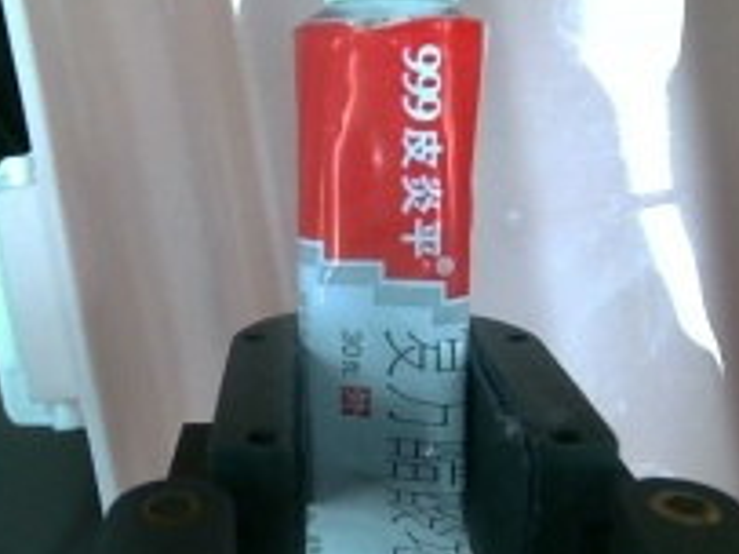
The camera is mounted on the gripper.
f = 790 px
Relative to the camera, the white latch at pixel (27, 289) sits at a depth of 112 millimetres.
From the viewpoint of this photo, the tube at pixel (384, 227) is 91 millimetres away.
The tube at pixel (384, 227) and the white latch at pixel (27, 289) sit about 56 millimetres from each other.
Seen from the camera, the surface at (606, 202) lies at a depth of 228 millimetres.
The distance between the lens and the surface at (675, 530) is 69 millimetres.
